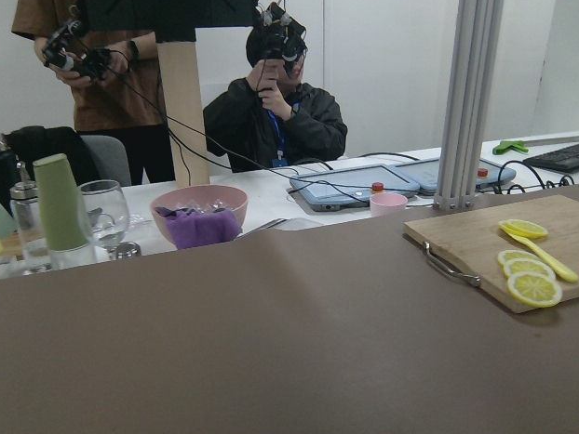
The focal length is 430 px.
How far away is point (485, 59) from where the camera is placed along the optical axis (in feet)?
2.191

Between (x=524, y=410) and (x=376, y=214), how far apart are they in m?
0.539

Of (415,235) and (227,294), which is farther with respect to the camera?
(415,235)

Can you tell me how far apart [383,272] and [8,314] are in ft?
1.554

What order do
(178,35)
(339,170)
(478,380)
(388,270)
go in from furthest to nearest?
1. (339,170)
2. (178,35)
3. (388,270)
4. (478,380)

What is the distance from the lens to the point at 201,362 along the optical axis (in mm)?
435

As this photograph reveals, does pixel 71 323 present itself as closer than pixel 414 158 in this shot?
Yes

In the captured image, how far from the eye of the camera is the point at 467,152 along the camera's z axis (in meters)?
0.729

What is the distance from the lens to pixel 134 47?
4.468 feet

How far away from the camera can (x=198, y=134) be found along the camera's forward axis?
120.0 cm

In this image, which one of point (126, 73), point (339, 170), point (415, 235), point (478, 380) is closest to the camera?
point (478, 380)

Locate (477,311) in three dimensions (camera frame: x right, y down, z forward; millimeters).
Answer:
(216, 110, 498)

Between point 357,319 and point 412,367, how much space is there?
3.50 inches

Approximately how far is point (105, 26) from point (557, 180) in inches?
49.31

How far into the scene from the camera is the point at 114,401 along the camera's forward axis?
39.2 centimetres

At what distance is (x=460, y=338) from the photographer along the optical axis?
1.498ft

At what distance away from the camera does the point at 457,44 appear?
0.664 m

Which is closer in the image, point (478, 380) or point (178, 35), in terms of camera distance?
point (478, 380)

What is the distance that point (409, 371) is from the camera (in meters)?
0.415

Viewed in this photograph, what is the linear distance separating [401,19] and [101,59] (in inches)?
78.79

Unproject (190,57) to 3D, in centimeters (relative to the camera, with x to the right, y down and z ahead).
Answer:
(-25.7, -41.5, 112.6)

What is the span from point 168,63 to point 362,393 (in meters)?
0.990

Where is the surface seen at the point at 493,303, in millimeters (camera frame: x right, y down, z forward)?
(242, 103, 512)
